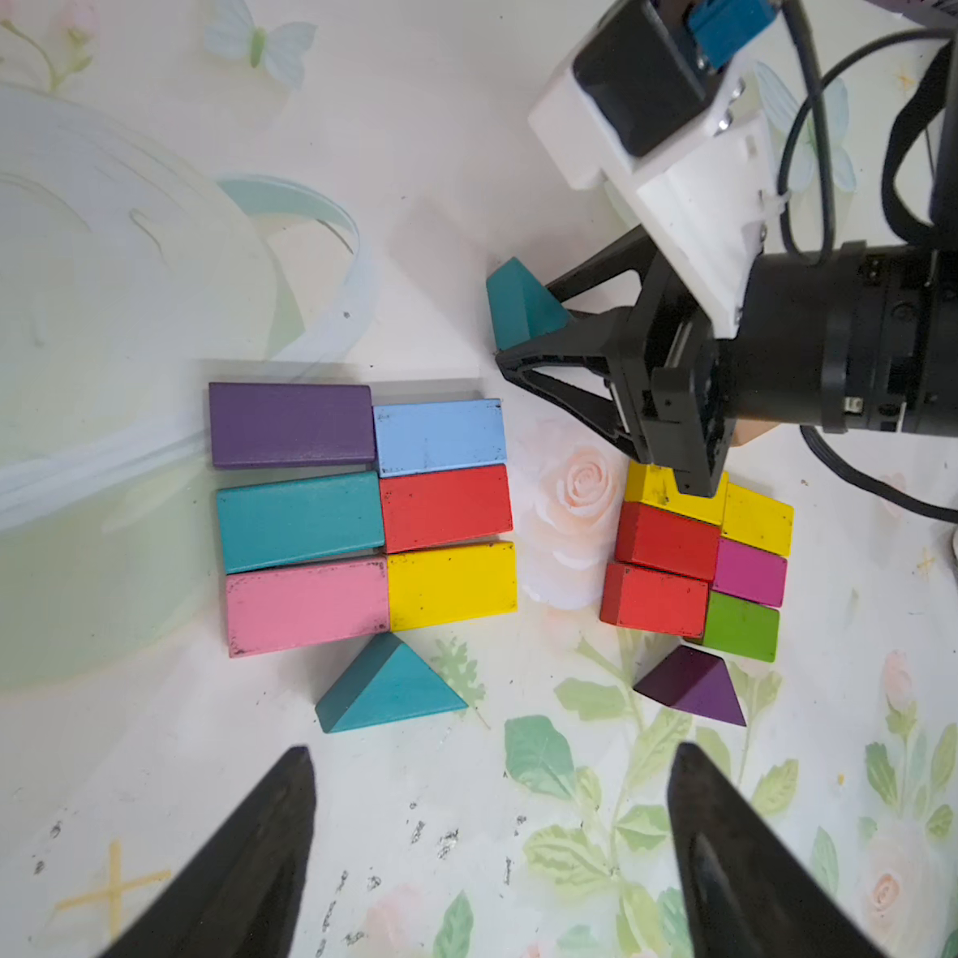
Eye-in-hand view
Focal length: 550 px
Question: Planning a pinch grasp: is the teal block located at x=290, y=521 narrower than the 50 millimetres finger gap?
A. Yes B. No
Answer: A.

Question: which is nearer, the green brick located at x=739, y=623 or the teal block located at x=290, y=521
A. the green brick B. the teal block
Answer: B.

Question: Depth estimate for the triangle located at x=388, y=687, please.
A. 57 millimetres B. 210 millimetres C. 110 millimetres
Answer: B.

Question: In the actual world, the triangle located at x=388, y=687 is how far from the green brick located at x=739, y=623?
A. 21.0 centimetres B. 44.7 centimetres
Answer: A.

